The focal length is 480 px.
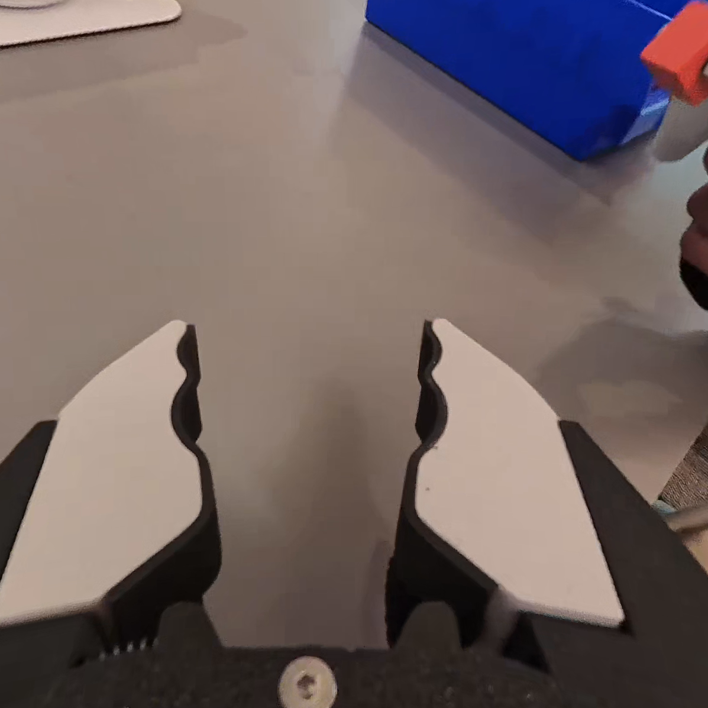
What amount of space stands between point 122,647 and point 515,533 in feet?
0.188

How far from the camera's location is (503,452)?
0.085 meters

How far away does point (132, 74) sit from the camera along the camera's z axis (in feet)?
1.112

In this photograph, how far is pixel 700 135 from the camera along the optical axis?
22.7cm

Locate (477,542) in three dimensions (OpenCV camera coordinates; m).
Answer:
(0.017, 0.027, 0.070)

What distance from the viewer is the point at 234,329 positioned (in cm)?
23.0

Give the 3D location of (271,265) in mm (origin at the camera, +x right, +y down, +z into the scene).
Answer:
(-46, -48, 260)

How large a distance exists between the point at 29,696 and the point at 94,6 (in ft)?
1.628

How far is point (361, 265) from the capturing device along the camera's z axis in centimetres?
27.5

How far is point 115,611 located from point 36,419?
157mm

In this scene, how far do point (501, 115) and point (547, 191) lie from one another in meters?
0.104

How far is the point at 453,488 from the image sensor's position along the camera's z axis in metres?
0.078

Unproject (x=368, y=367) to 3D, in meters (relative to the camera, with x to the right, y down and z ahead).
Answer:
(0.006, 0.007, 0.235)

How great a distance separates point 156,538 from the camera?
0.066 meters

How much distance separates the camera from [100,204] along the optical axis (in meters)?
0.257

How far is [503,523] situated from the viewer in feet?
0.238
